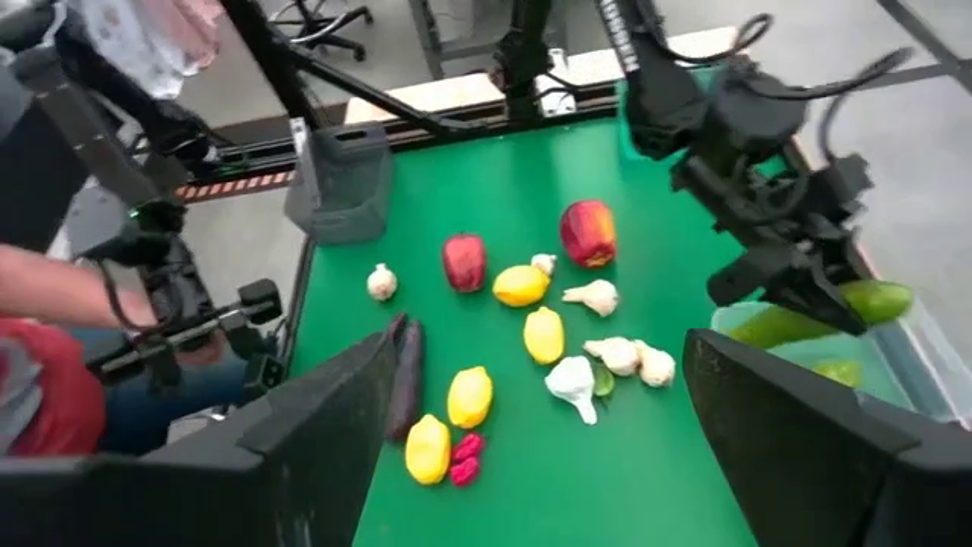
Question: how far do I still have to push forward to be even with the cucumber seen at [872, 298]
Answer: The cucumber seen at [872, 298] is 10.9 in ahead.

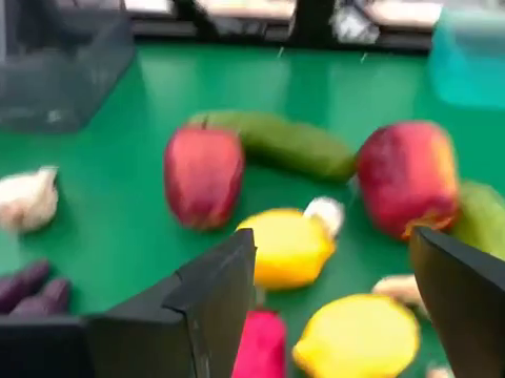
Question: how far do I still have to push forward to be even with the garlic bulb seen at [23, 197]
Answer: The garlic bulb seen at [23, 197] is 5.1 in ahead.

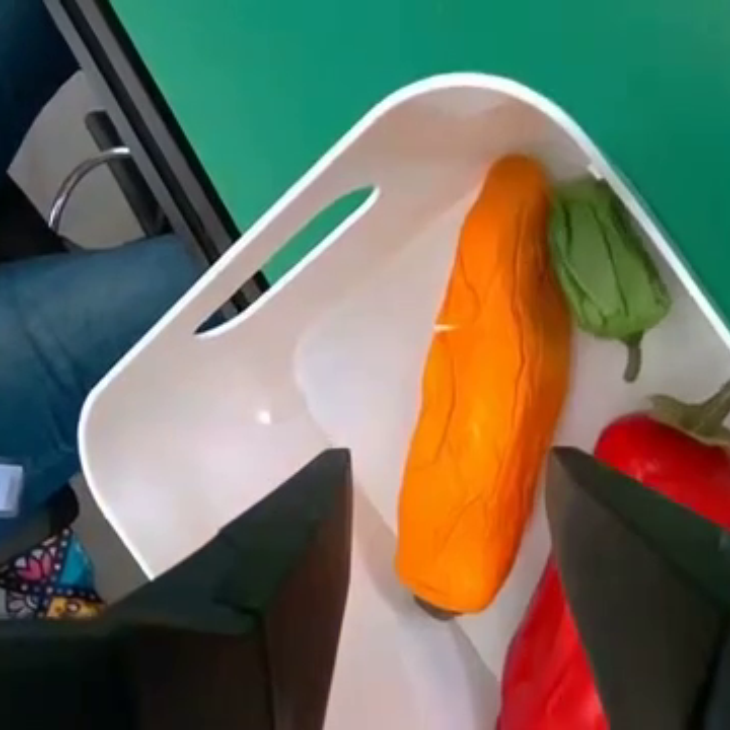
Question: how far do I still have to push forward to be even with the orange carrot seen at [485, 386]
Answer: The orange carrot seen at [485, 386] is 2.3 in ahead.

